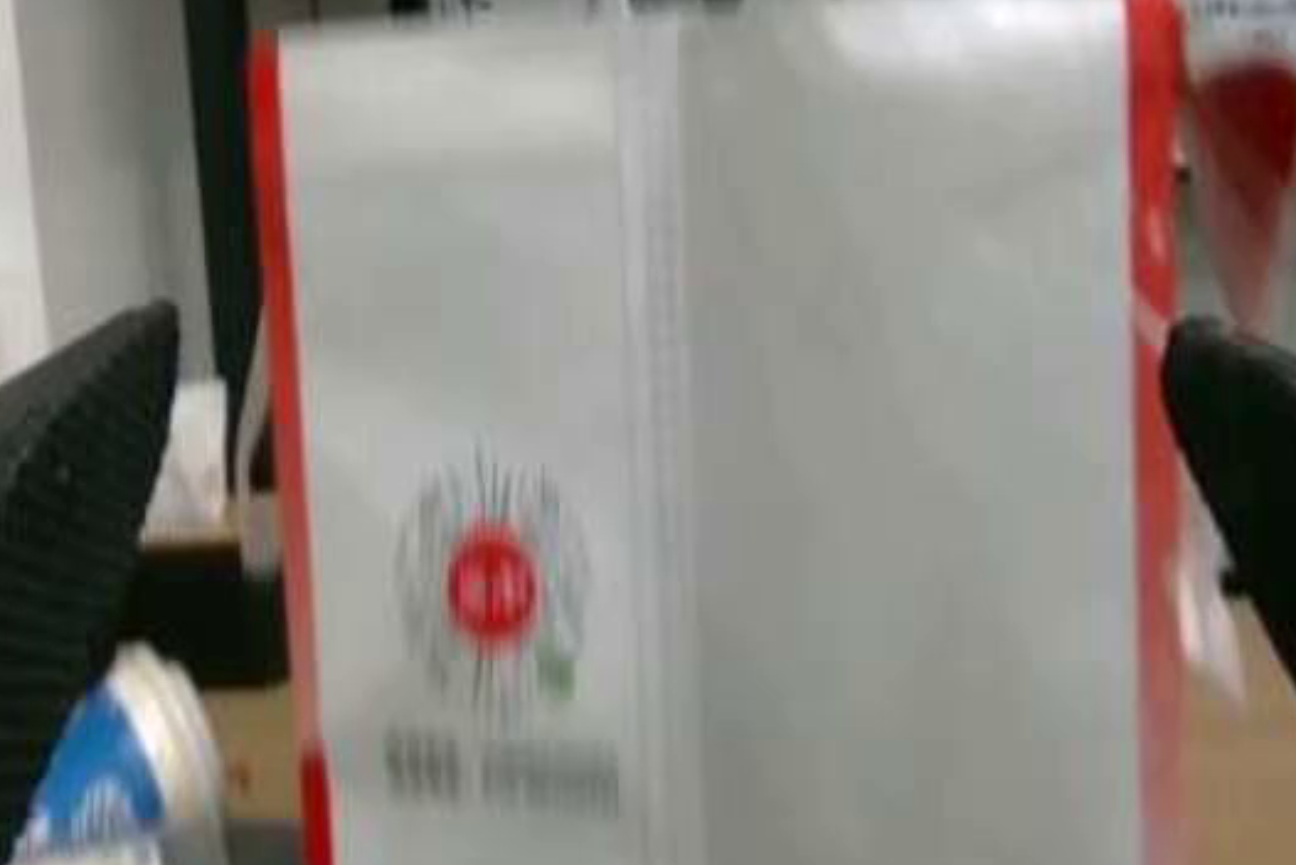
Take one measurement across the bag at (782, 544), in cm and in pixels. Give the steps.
True size ≈ 17.8 cm
Opposite edges: (286, 550), (1158, 541)
Size in pixels = √((1158 - 286)² + (550 - 541)²) = 872 px
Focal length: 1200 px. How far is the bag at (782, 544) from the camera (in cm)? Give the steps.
Depth = focal length × true size / size in pixels = 1200 × 17.8 / 872 = 24.5 cm
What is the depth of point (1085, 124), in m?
0.205
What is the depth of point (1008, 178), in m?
0.210
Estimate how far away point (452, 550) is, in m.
0.257
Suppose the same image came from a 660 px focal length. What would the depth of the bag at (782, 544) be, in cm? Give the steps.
Depth = focal length × true size / size in pixels = 660 × 17.8 / 872 = 13.5 cm
